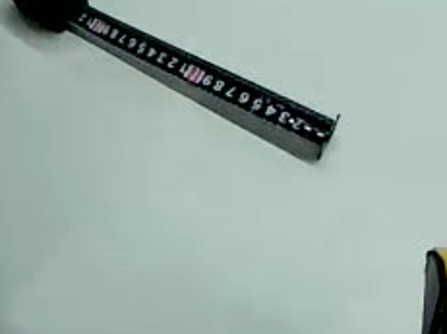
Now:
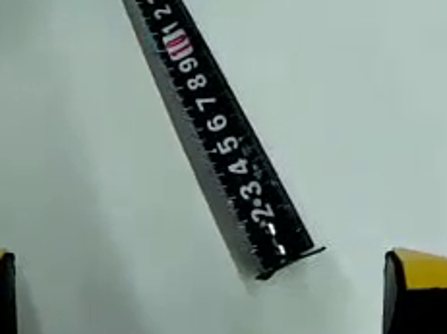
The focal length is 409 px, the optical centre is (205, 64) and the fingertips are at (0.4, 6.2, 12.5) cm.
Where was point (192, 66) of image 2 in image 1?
[210, 79]
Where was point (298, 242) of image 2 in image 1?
[325, 124]
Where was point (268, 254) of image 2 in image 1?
[317, 138]
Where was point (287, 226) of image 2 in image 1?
[314, 121]
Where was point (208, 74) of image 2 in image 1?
[224, 78]
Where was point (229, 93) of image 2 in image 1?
[240, 79]
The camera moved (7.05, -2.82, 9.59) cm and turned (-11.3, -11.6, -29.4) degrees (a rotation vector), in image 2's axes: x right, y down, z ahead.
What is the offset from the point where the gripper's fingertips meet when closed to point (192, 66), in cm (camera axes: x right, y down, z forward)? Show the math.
In image 1: (210, 79)
Lens distortion: small
Without the rotation = (210, 79) rotated by (11.3, 11.6, 29.4) degrees = (304, 23)
Parallax in x = 304 - 192 = 112 px
Pixels from centre = 304 - 205 = 99 px
Depth = (focal length * move right - pixels from centre * move ahead) / parallax = (409 * 7.05 - 99 * 9.59) / 112 = (2883.45 - 949.41) / 112 = 1934.04 / 112 = 17.3 cm
Right of the camera = (x - centre x) * depth / focal length = (192 - 205) * 17.3 / 409 = -0.5 cm
Down from the camera = (y - centre y) * depth / focal length = (66 - 64) * 17.3 / 409 = 0.1 cm
From the fingertips = (right, down, depth) - fingertips = (-0.5, 0.1, 17.3) - (0.4, 6.2, 12.5) = (-0.9, -6.1, 4.8) cm
Would closing now pinch that exact spot? no
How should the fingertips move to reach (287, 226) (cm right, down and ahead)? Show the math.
In image 1: (314, 121)
Lens distortion: large, but it has little effect on this depth
Without the rotation = (314, 121) rotated by (11.3, 11.6, 29.4) degrees = (377, 114)
Parallax in y = 114 - 226 = -112 px
Pixels from centre = 114 - 64 = 50 px
Depth = (focal length * move down - pixels from centre * move ahead) / parallax = (409 * (-2.82) - 50 * 9.59) / (-112) = (-1153.38 - 479.5) / (-112) = -1632.88 / (-112) = 14.6 cm
Right of the camera ~ 3.1 cm
Down from the camera ~ 6.2 cm
From the fingertips = (right, down, depth) - fingertips = (3.1, 6.2, 14.6) - (0.4, 6.2, 12.5) = (2.7, 0.0, 2.1) cm
Would closing now pinch that exact spot? no
